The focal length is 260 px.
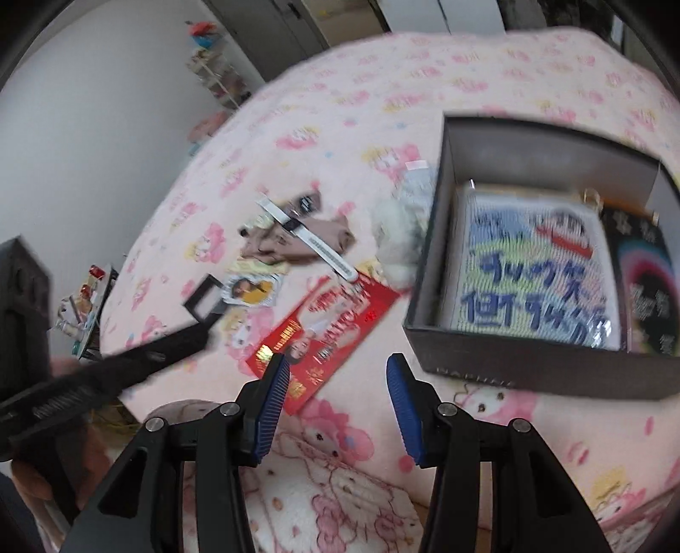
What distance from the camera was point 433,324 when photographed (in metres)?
0.194

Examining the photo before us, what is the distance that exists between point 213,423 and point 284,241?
28.5 cm

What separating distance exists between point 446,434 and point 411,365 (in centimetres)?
15.9

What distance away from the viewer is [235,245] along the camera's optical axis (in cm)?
39.6

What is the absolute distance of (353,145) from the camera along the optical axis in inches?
15.76

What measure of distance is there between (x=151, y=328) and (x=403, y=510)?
1.411ft

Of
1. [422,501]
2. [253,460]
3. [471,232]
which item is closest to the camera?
[253,460]

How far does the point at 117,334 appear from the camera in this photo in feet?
1.291

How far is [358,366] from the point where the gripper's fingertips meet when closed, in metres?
0.113

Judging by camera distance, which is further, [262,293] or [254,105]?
[254,105]

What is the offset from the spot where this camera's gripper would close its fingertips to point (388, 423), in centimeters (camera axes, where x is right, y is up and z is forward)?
(4.3, -7.7, 7.2)

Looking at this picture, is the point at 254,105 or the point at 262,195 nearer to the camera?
the point at 262,195

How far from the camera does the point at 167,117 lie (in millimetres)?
1383

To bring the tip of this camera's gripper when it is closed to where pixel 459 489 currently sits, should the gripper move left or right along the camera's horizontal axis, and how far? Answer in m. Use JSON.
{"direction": "right", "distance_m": 0.027}

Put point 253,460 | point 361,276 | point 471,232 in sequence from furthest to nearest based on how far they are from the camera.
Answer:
point 361,276 > point 471,232 > point 253,460

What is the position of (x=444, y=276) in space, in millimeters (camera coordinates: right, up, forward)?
(92, 12, 210)

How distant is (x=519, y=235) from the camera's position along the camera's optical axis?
0.626ft

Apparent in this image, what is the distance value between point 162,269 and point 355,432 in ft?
1.530

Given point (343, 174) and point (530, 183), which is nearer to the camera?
point (530, 183)

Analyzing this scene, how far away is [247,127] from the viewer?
2.175 ft

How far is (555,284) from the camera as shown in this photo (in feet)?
0.519

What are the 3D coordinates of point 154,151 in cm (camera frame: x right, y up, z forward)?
(-134.6, 102.9, 139.1)

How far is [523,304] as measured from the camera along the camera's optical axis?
0.168 meters

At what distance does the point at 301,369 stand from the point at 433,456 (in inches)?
8.00

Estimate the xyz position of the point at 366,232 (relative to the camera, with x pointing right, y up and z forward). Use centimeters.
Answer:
(3.6, 6.9, 30.6)

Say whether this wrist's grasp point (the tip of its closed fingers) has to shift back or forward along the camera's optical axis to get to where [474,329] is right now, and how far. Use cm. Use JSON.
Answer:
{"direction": "forward", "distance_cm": 5.0}

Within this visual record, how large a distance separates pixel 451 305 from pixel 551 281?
0.093m
